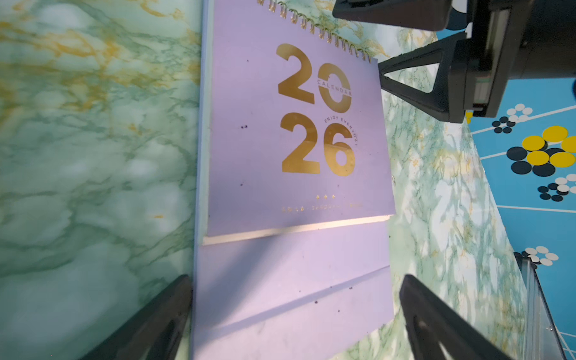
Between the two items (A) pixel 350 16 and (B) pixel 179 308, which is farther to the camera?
(A) pixel 350 16

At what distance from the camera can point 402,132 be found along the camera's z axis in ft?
0.751

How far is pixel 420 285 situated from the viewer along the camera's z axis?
0.281ft

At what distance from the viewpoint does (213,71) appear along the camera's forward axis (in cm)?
10.5

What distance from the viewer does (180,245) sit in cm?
10.0

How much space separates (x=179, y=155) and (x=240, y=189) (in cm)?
3.2

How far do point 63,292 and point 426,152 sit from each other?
313mm

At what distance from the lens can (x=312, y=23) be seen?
150 millimetres

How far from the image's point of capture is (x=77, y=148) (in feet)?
0.271

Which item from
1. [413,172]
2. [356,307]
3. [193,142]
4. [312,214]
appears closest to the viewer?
[193,142]

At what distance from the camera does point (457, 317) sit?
2.82 inches

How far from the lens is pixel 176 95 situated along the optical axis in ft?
0.340

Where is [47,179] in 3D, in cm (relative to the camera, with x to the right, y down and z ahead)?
(-8.6, -0.1, 7.8)

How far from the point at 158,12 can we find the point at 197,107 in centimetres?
4.6

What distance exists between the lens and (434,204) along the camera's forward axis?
0.252 metres

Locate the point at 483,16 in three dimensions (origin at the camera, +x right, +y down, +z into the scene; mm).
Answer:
(96, -75, 98)

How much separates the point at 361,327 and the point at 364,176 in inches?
3.88

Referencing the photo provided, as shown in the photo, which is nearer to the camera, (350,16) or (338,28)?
(350,16)

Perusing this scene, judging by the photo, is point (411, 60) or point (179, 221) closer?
point (179, 221)

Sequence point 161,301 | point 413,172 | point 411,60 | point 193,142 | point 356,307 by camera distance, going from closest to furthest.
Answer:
point 161,301, point 193,142, point 356,307, point 411,60, point 413,172

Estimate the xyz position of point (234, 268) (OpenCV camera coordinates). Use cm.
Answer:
(-2.5, 3.9, 10.4)

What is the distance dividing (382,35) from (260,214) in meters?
0.241
